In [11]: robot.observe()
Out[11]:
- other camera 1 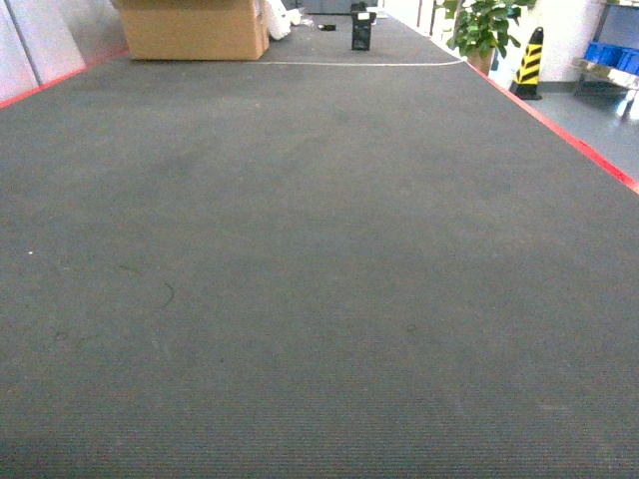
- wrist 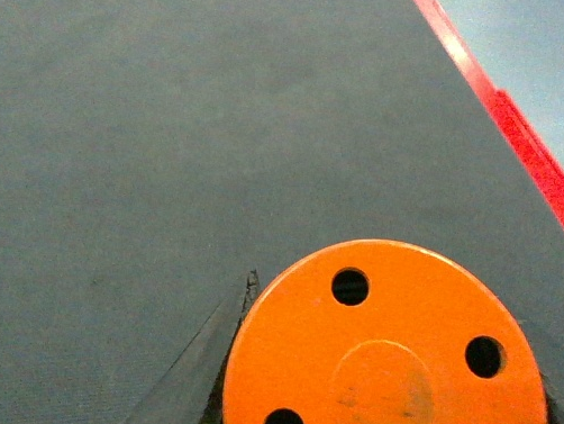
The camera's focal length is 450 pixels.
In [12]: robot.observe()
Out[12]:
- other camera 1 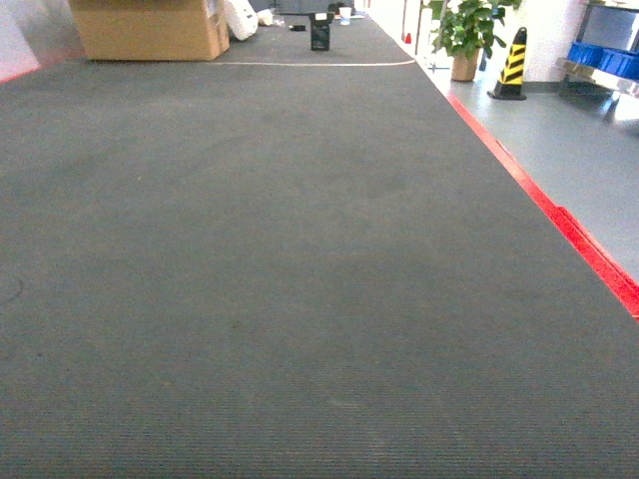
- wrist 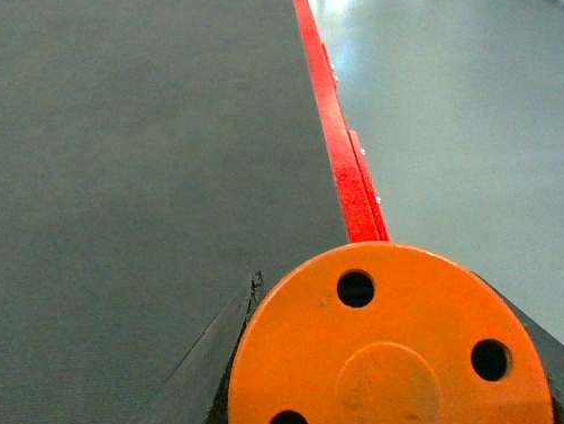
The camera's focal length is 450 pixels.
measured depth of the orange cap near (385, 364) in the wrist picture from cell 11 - 66 millimetres
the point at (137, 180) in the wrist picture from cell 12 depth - 479 millimetres
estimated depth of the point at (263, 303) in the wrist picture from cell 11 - 70 millimetres
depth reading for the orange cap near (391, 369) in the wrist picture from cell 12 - 65 millimetres
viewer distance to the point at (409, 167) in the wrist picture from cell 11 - 398 millimetres
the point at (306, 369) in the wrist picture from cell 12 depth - 66 millimetres
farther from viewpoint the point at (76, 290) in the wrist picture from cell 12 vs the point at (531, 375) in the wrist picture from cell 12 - The point at (76, 290) in the wrist picture from cell 12
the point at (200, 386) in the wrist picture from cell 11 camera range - 67 millimetres
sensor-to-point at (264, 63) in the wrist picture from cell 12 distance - 688 millimetres
